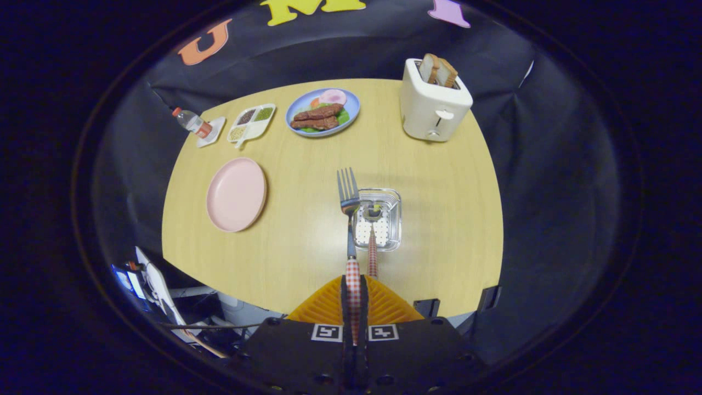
By my estimate, the spot at <454, 137> is 40cm from the camera.
Measured from the camera, the spot at <304, 238> is 36cm away.
Looking through the camera, the spot at <332, 242> is about 35cm away.
From where the picture was taken, the spot at <453, 92> is about 24cm away.
